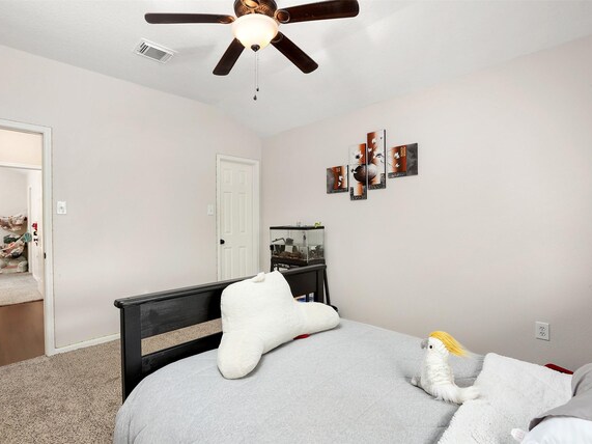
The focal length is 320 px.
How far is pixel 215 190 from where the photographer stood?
3.90 m

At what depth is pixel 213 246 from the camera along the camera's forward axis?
12.7 ft

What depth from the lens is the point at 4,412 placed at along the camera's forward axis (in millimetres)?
1857

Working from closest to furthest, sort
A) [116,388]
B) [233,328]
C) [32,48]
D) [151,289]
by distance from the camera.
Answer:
[233,328]
[116,388]
[32,48]
[151,289]

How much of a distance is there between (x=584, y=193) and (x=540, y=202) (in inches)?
9.0

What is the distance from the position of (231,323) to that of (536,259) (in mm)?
2188

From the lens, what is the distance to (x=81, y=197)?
2.92m

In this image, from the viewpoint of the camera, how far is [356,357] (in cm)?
138

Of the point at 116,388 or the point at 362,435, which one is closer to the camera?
the point at 362,435

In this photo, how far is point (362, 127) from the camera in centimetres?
330

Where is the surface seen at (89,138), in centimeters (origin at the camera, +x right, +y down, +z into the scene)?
(-196, -79, 297)

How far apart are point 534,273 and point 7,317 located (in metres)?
5.39

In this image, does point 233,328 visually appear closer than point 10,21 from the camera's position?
Yes

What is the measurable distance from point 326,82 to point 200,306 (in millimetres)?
2478

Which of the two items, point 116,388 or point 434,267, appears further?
point 434,267

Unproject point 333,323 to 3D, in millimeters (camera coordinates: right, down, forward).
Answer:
(200, 547, 1714)

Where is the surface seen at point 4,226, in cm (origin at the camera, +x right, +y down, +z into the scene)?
(-623, 10, 664)

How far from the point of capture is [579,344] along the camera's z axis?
211 cm

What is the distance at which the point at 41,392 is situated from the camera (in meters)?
2.09

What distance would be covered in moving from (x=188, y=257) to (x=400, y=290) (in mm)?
2354

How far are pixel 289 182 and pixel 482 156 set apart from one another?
220 centimetres

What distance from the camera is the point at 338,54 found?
2697 millimetres

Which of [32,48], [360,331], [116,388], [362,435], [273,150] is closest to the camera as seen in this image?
[362,435]
